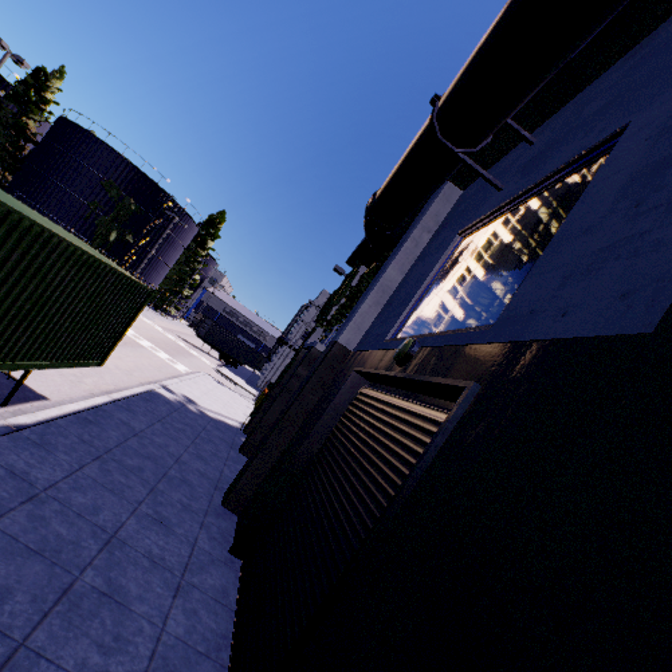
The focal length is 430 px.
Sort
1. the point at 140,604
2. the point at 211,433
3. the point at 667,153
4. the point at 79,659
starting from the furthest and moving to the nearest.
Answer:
the point at 211,433 → the point at 140,604 → the point at 79,659 → the point at 667,153

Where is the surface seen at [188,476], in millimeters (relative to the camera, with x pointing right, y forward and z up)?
(-3744, 10403, -3572)

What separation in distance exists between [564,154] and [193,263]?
2487 inches

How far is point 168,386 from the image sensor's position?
18.6 meters

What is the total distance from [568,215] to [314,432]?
575 cm

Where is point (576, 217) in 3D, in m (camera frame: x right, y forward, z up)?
(2.30, 4.39, 1.12)

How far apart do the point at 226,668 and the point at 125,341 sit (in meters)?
21.7

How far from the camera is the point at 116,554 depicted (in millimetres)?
5857

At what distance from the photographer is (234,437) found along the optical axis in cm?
1770

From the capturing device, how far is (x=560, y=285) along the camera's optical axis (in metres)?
3.79

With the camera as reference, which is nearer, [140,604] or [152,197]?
[140,604]

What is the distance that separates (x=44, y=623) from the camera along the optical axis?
13.5 feet

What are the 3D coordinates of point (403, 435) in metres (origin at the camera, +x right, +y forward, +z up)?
(0.81, 5.31, -1.24)

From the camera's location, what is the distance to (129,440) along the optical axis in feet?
33.1

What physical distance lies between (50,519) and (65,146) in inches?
1956

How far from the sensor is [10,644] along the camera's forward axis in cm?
368

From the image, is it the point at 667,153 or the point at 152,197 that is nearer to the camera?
the point at 667,153

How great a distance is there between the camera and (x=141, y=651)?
181 inches

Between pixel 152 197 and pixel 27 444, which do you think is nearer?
pixel 27 444

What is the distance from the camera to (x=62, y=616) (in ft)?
14.2

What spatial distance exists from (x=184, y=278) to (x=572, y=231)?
6232 centimetres

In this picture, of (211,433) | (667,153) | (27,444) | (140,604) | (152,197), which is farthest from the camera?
(152,197)

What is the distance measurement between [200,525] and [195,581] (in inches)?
77.8
